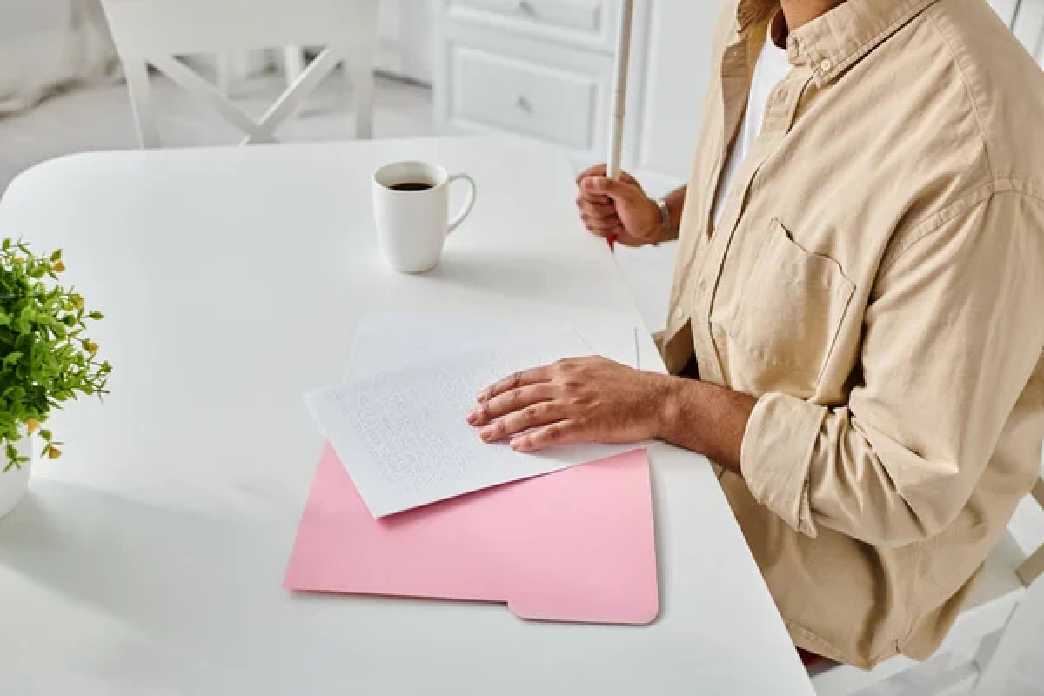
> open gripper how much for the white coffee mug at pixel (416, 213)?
about 0.09 m
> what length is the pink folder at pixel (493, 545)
about 0.28 m
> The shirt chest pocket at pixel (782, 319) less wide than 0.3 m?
yes
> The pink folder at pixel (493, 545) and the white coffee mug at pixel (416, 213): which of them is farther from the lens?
the white coffee mug
